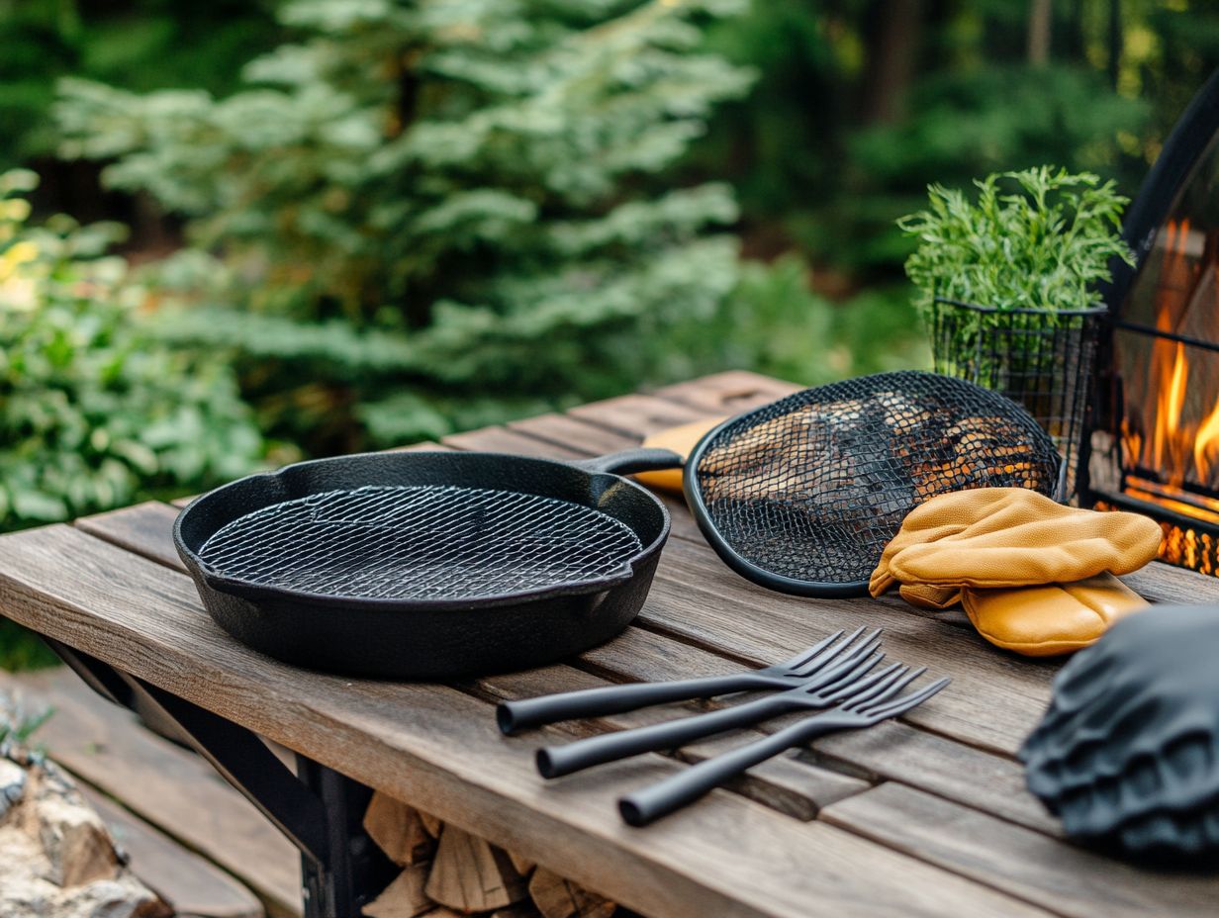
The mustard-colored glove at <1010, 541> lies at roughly 1135 millimetres from the camera.
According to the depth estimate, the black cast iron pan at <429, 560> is 1211 millimetres from the camera.
